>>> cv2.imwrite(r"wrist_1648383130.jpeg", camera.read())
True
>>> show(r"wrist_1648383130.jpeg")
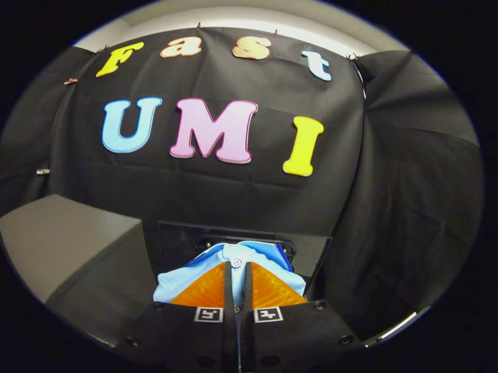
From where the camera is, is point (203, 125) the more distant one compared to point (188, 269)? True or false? true
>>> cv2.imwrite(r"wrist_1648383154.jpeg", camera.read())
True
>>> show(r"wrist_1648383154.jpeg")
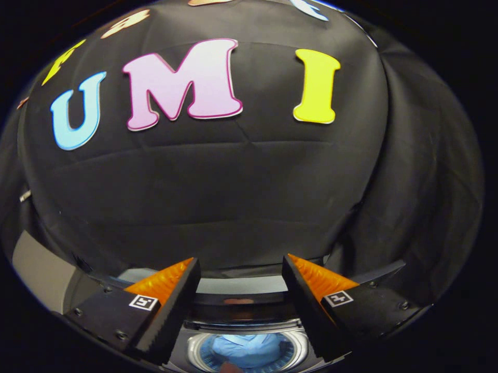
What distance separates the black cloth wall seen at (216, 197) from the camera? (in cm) about 57.7 centimeters
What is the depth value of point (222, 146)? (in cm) about 48.9 centimeters
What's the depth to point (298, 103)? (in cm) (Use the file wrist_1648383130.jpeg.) about 69.9 centimeters
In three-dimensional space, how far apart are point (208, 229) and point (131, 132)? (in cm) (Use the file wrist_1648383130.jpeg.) about 68.5 centimeters
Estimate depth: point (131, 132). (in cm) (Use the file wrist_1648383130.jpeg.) about 62.0 centimeters
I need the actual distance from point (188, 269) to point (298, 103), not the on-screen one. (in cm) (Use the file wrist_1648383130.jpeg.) about 83.7 centimeters
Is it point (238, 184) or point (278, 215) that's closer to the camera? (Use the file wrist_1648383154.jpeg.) point (238, 184)
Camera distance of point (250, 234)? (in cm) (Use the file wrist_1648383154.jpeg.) about 68.3 centimeters
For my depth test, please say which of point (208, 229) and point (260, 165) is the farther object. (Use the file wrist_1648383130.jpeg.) point (260, 165)
